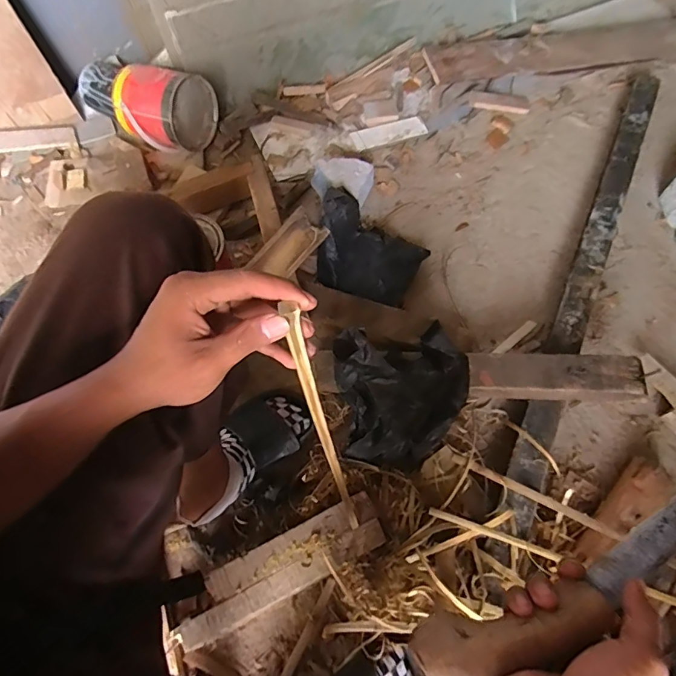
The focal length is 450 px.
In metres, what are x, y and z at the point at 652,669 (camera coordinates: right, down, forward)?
(0.173, 0.182, 0.248)

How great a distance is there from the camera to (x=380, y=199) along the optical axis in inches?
38.83

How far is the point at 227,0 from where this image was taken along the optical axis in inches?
39.76

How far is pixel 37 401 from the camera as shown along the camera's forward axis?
1.015ft

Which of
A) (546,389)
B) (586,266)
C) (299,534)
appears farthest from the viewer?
(586,266)

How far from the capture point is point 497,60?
1.120m

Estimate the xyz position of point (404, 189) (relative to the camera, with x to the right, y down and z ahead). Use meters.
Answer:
(0.147, -0.329, 1.001)

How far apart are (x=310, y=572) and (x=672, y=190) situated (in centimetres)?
103.3

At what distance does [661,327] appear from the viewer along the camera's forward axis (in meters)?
0.849

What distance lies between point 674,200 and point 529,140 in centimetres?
32.9

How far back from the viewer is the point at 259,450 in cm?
72.3

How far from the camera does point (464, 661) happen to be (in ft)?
0.937

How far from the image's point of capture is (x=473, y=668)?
28.3 centimetres

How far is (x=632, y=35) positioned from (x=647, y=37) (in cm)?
3.5

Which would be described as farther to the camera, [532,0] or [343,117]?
[532,0]

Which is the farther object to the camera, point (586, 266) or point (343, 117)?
point (343, 117)

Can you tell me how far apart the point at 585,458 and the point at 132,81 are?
44.74 inches

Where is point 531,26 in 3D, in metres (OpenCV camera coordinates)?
(0.502, -0.806, 1.171)

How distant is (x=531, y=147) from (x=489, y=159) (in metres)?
0.108

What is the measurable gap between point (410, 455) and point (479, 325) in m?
0.306

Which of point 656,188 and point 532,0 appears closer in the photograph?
point 656,188

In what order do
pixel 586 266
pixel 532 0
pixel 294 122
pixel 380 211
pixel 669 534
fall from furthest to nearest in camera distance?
pixel 532 0 → pixel 294 122 → pixel 380 211 → pixel 586 266 → pixel 669 534

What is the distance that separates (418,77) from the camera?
112.6 centimetres
